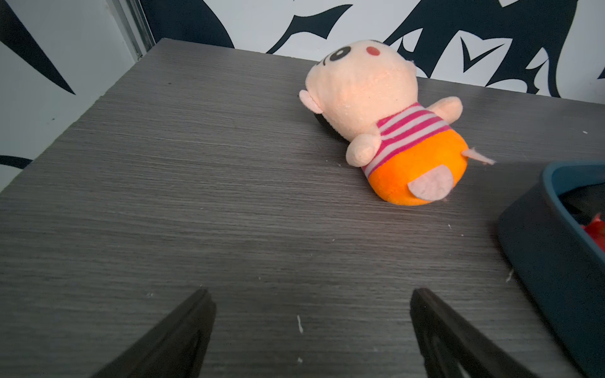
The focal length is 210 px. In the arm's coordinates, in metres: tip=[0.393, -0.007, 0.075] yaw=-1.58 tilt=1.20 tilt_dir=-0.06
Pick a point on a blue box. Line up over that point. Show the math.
Blue box: pixel (555, 257)
Going straight down, the gripper lands at: (295, 328)
Gap right in the image: about 0.186 m
Gap up in the image: about 0.038 m
Image right, in the arm's axes = (cos(yaw), sin(yaw)) = (cos(-1.58), sin(-1.58)) = (-0.009, -1.000)
Image up, in the arm's axes = (-sin(yaw), cos(yaw)) = (1.000, -0.009)
Move = gap right * image right + gap up * image up = 0.186 * (-0.009, -1.000) + 0.038 * (1.000, -0.009) = (0.036, -0.186) m
New position = tip + move = (0.393, -0.007) + (0.036, -0.186) = (0.429, -0.193) m
Distance to move = sqrt(0.036^2 + (-0.186)^2) = 0.189 m
Lined up before moving (within 0.02 m)? 0.189 >= 0.02, so no
